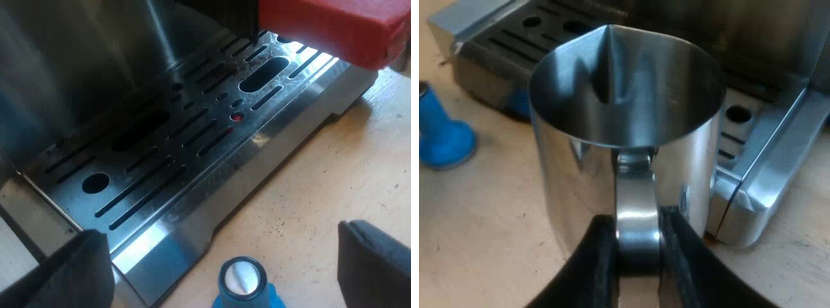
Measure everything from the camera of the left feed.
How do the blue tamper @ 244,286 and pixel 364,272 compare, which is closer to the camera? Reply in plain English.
Weighing the blue tamper @ 244,286 against pixel 364,272 for camera distance, the nearer is pixel 364,272.
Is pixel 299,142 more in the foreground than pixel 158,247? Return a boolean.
false
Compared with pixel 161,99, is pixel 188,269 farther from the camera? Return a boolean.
false
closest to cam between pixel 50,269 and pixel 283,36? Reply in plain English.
When pixel 50,269 and pixel 283,36 are compared by distance to the camera, the closer is pixel 50,269.
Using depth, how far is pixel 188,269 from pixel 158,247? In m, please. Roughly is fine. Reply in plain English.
Taking depth into account, pixel 188,269 and pixel 158,247 are 0.05 meters apart.
